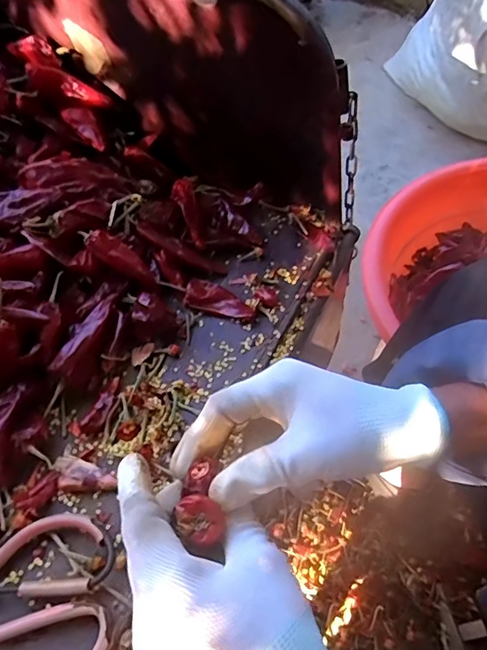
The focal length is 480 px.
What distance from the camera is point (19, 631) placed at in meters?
0.336

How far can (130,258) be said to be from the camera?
1.543 feet

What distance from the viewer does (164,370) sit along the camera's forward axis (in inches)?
17.73

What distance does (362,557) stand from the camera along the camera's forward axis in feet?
2.197

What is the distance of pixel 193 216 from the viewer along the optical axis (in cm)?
51.0

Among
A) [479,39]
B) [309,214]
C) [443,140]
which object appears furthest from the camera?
[443,140]

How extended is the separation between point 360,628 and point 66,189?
0.633 meters

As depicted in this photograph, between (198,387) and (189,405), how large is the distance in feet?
0.060

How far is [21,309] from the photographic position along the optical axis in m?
0.445

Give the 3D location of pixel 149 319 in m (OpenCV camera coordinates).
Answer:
(-0.078, -0.003, 0.445)

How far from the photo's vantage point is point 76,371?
17.01 inches

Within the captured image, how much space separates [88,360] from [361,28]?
1695mm

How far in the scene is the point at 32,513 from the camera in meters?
0.380

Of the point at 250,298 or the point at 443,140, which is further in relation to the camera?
the point at 443,140

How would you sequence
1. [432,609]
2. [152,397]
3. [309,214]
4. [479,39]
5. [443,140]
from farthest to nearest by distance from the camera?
[443,140]
[479,39]
[432,609]
[309,214]
[152,397]

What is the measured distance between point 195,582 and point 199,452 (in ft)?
0.233

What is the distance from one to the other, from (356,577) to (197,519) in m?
0.512

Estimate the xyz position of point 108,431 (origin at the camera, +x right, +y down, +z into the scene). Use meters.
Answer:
(-0.107, 0.090, 0.420)

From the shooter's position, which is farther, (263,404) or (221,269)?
(221,269)

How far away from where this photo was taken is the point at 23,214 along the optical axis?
48.0cm

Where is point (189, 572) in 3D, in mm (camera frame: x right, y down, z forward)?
(-23, 115, 225)

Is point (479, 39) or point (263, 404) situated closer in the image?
point (263, 404)

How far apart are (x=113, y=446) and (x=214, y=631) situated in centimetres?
22.2
